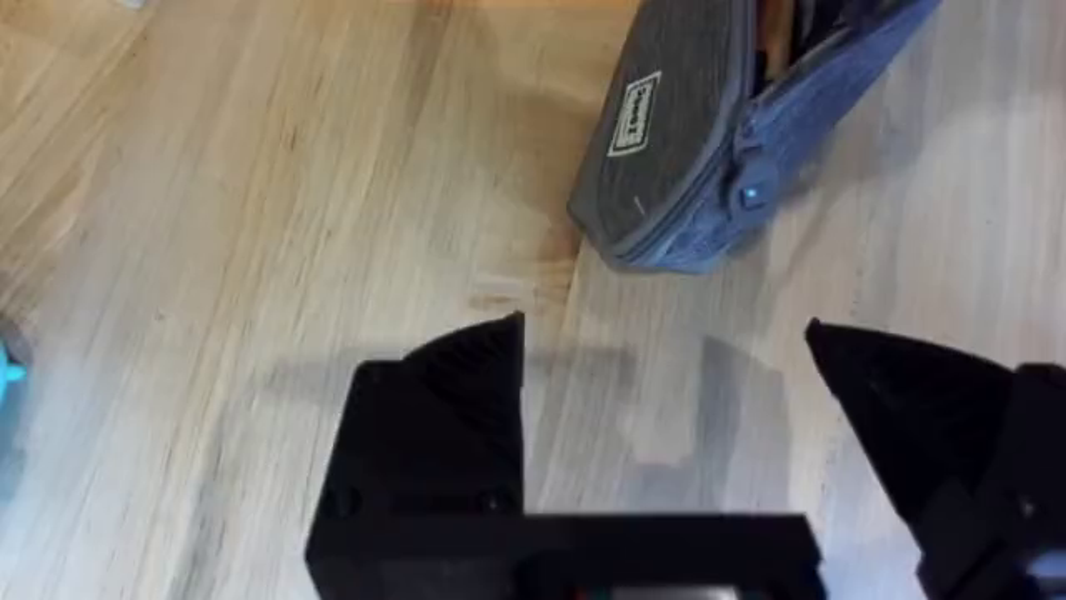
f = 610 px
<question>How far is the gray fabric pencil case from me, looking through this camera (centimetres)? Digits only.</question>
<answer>22</answer>
